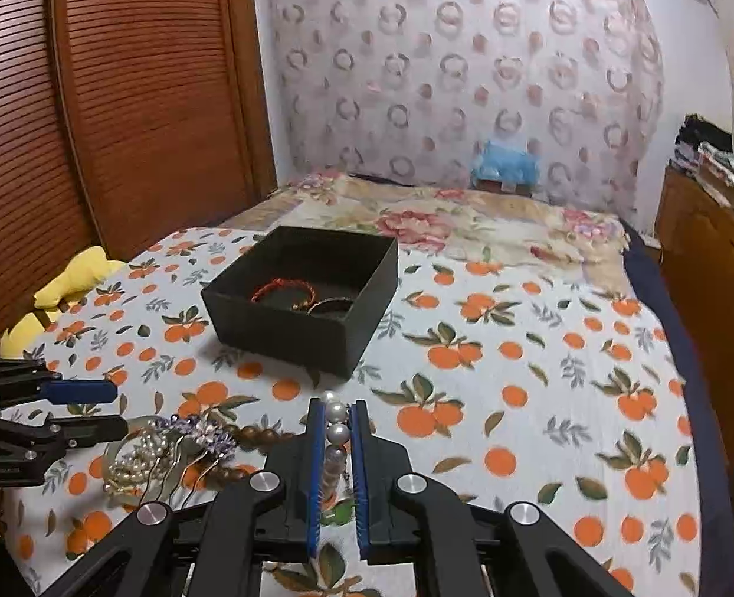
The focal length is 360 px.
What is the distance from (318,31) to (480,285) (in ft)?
7.174

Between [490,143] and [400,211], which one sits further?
[490,143]

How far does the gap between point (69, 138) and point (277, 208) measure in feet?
2.500

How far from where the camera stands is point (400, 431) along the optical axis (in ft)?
0.746

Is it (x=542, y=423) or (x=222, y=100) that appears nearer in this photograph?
(x=542, y=423)

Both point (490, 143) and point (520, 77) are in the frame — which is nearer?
point (520, 77)

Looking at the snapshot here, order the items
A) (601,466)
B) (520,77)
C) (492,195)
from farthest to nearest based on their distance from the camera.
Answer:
(520,77) > (492,195) > (601,466)

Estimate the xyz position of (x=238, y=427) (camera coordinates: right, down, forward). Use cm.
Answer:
(-8.5, 8.6, 22.1)

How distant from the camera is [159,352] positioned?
0.298 meters

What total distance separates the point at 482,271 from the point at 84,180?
0.976 meters

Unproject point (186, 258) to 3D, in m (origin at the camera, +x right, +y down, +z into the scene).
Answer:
(-0.245, -0.057, 0.453)

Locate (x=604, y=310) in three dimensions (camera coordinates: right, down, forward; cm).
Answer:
(24.6, 0.8, 31.8)

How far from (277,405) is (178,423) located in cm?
7.3

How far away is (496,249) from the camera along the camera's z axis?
1.036m

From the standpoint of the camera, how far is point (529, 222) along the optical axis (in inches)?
47.19

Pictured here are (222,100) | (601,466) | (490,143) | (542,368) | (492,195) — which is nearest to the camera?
(601,466)

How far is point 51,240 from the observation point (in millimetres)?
683

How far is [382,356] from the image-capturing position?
11.24 inches

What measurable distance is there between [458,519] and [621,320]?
340 mm

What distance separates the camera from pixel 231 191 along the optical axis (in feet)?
4.352

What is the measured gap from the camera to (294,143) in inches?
89.58

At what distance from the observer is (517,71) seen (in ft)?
5.195

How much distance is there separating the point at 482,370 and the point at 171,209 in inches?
44.50
